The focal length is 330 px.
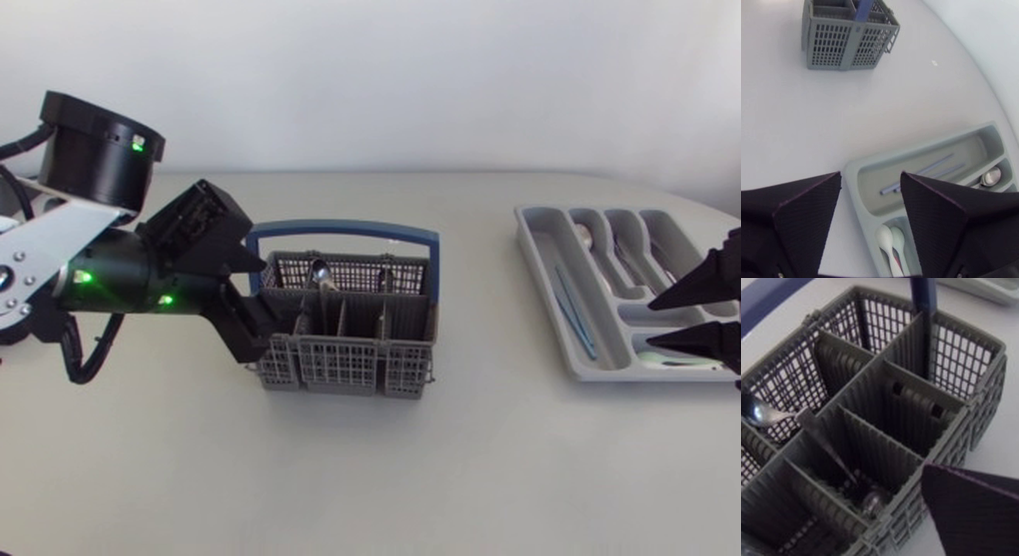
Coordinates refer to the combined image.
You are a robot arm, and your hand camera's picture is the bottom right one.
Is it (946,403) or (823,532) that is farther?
(823,532)

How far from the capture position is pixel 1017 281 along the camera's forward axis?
1.433 feet

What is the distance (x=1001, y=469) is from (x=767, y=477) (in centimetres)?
21.3

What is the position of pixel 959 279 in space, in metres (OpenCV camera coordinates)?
(0.119, -0.191, 0.426)

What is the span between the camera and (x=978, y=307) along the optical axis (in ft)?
1.396

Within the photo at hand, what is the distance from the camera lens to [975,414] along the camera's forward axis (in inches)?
8.80

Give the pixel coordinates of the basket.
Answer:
[859, 427]

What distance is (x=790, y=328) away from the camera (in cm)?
43.2

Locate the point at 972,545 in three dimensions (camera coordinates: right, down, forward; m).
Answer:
(0.025, 0.034, 0.080)

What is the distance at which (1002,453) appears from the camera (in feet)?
1.002

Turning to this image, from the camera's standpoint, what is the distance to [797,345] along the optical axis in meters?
0.261

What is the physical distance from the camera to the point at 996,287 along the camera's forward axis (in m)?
0.394

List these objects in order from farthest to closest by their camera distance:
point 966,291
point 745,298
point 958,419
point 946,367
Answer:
point 966,291 > point 946,367 > point 958,419 > point 745,298

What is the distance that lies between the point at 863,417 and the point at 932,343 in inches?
3.46

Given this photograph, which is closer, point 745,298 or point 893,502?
point 745,298

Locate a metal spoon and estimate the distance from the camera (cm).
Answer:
[761,413], 22.6 cm

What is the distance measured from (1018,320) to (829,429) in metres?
0.327

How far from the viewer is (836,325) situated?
0.930 feet

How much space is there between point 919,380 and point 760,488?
0.425 ft
